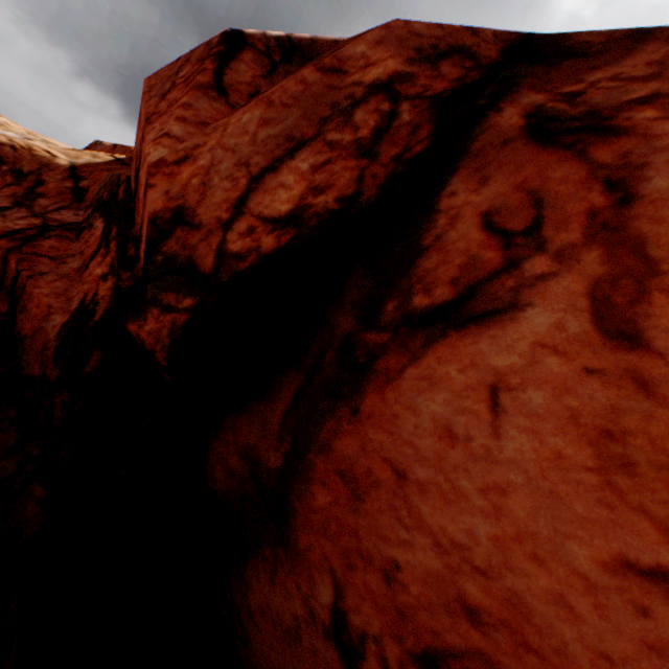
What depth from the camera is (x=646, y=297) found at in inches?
108

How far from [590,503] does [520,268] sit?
7.05ft

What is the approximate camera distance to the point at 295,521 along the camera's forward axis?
446cm

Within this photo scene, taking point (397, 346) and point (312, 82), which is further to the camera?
point (312, 82)

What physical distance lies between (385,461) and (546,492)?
1557mm

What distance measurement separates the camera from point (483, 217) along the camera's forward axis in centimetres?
375

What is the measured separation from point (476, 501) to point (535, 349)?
1.53 metres

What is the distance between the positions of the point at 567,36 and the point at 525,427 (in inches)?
179

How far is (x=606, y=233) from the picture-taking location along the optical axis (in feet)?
9.89

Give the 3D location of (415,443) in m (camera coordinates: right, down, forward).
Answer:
(0.88, 1.19, 3.63)

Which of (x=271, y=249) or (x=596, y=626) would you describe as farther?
(x=271, y=249)

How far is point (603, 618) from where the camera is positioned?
98.0 inches

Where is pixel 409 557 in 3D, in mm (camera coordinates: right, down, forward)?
(760, 2270, 3402)

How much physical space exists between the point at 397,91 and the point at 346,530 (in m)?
5.14

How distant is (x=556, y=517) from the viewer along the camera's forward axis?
2.78m

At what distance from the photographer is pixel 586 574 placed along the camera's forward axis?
2594 mm

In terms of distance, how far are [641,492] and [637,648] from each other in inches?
41.3

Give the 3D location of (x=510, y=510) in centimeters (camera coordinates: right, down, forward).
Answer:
(157, 157, 297)

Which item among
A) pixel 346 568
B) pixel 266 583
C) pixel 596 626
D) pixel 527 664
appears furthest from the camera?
pixel 266 583

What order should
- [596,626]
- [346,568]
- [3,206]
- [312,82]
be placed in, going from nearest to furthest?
[596,626] → [346,568] → [312,82] → [3,206]

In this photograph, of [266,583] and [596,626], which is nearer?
[596,626]

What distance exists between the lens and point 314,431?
454cm

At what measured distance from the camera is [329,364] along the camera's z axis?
15.2 feet
